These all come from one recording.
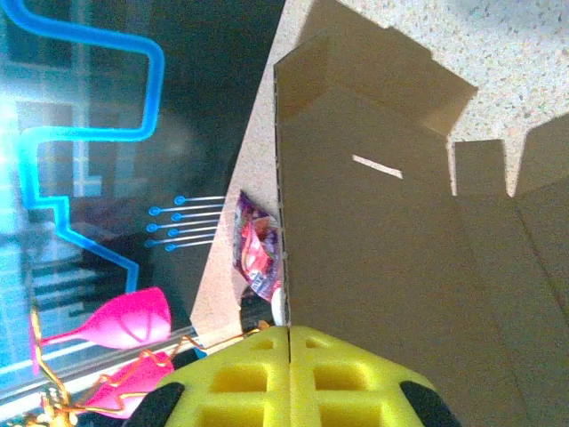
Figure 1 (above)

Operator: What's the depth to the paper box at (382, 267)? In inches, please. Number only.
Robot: 6.6
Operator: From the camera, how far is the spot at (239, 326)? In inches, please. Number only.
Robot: 25.4
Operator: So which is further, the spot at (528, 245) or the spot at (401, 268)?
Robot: spot at (528, 245)
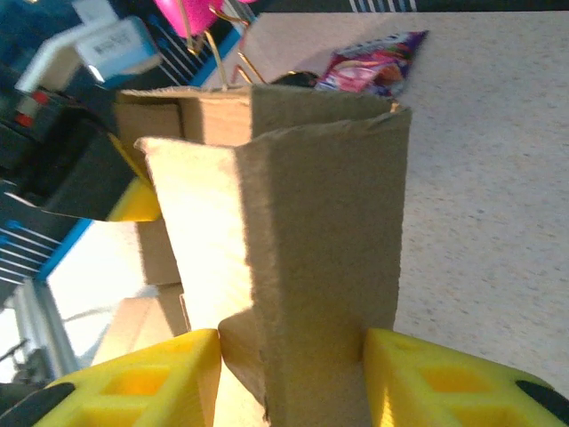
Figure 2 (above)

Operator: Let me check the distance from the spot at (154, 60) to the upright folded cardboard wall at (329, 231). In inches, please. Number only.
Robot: 7.6
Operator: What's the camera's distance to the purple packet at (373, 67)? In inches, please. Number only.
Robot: 16.8
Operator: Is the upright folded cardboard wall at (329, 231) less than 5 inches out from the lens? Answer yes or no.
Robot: Yes
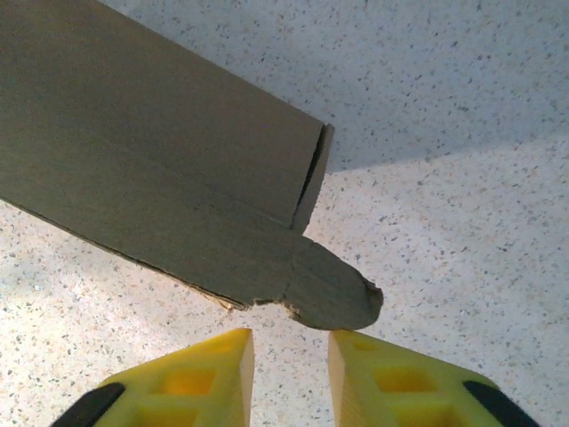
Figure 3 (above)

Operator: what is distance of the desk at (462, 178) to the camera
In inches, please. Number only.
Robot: 9.6
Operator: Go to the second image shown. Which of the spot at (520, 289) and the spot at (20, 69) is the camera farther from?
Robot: spot at (20, 69)
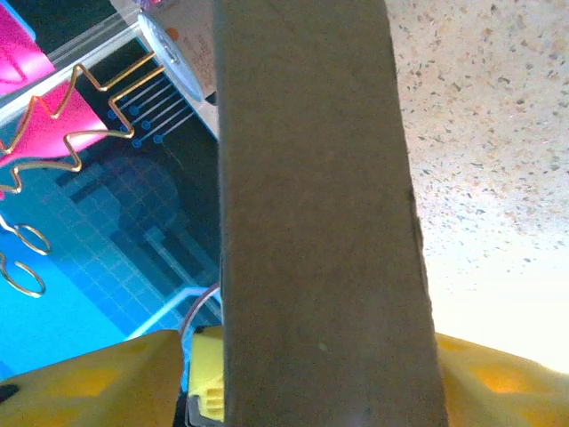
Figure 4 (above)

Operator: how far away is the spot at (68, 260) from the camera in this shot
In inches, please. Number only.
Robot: 27.4
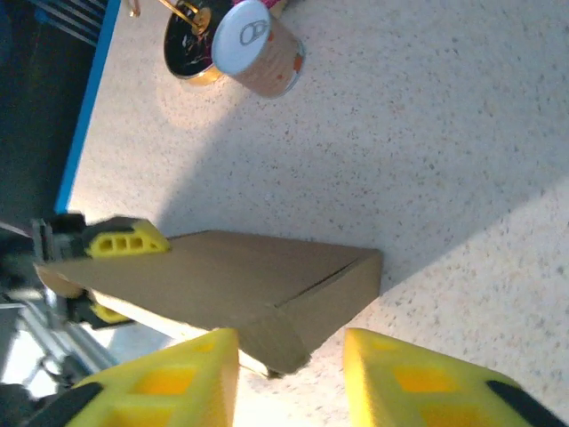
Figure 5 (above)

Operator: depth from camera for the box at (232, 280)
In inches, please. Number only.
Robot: 8.8
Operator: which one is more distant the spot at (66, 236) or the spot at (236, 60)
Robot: spot at (236, 60)
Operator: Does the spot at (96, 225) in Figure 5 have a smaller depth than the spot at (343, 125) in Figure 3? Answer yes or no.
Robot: No
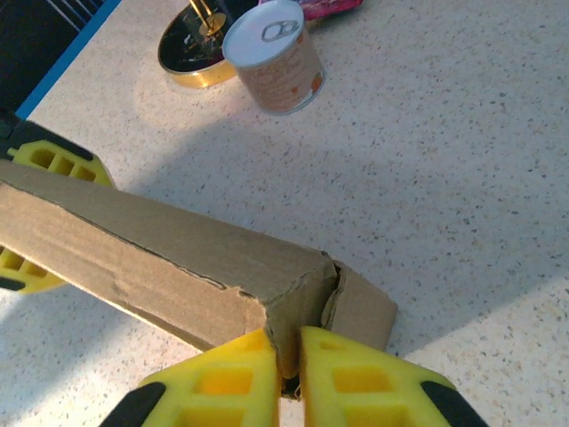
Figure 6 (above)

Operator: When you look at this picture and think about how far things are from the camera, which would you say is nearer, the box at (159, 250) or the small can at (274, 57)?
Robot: box
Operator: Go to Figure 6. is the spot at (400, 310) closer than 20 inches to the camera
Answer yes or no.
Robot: Yes
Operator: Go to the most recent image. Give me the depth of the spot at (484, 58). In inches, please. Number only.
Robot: 10.8
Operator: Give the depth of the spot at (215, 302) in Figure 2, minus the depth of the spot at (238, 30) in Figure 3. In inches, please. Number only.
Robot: -6.4
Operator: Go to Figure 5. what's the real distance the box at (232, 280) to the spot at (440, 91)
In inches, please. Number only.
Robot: 8.8
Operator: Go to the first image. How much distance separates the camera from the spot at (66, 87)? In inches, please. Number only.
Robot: 14.9
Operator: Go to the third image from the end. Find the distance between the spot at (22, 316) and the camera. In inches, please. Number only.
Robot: 26.7
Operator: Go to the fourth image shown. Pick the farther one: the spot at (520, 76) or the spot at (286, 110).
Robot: spot at (520, 76)
